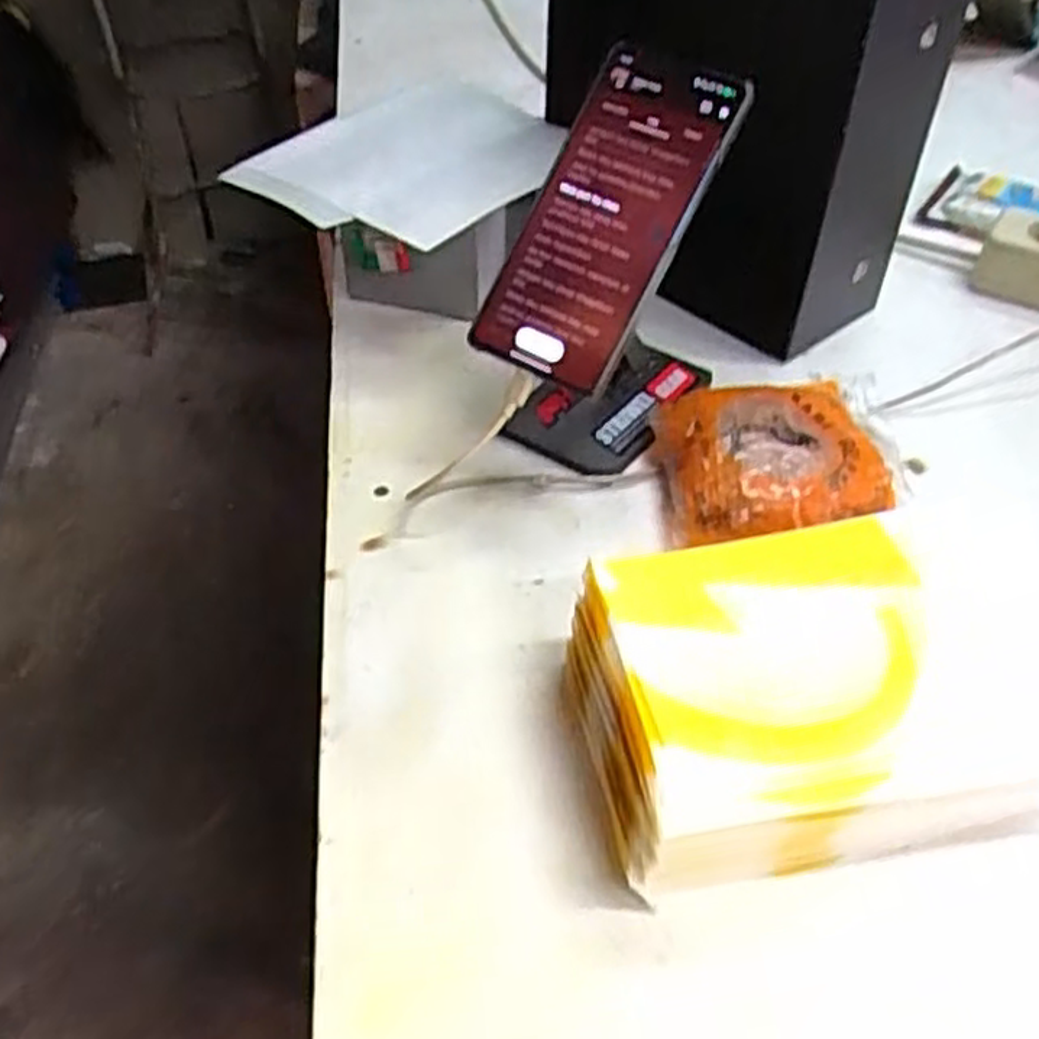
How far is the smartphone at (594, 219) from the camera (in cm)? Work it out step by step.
Opposite edges: (692, 66), (536, 375)
Actual size parallel to the image plane ≈ 16.3 cm
Size in the image = √((692 - 536)² + (375 - 66)²) = 346 px
Focal length ≈ 980 px
Depth = focal length · actual size / size in the image = 980 · 16.3 / 346 = 46.2 cm
